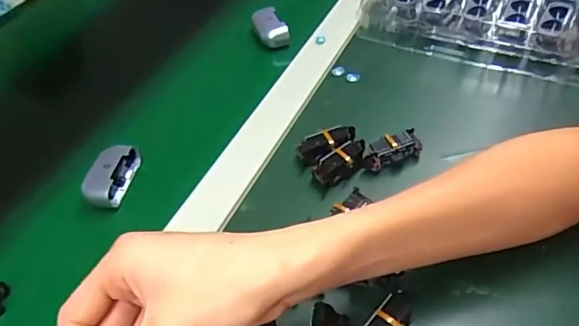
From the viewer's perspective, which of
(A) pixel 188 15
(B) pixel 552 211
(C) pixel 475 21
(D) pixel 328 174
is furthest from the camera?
(A) pixel 188 15

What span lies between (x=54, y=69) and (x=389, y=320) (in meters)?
1.064

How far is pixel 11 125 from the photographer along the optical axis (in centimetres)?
114.0

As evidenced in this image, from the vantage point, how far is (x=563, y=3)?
50.5cm

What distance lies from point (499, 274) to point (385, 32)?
30.9cm

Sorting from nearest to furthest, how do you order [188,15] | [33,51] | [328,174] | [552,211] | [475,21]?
[552,211]
[328,174]
[475,21]
[33,51]
[188,15]

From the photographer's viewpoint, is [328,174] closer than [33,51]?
Yes

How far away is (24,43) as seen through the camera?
1063 millimetres

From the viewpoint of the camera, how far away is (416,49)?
0.525 m

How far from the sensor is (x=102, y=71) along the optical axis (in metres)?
1.206

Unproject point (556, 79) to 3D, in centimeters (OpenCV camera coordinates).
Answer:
(26.0, -8.1, 47.4)

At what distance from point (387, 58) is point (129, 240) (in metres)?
0.362

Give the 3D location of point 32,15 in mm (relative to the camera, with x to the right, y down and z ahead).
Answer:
(-512, -294, 1019)

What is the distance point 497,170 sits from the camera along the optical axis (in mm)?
309

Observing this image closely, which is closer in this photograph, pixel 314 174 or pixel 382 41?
pixel 314 174

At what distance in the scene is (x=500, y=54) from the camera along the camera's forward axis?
0.491 metres

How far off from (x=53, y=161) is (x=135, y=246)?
3.571 ft

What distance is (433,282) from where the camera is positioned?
343mm

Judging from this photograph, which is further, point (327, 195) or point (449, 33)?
point (449, 33)

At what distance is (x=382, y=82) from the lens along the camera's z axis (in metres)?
0.507

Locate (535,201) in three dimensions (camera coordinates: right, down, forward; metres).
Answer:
(0.156, 0.024, 0.308)

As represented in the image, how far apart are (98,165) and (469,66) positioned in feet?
1.219

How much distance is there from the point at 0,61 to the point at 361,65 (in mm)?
866
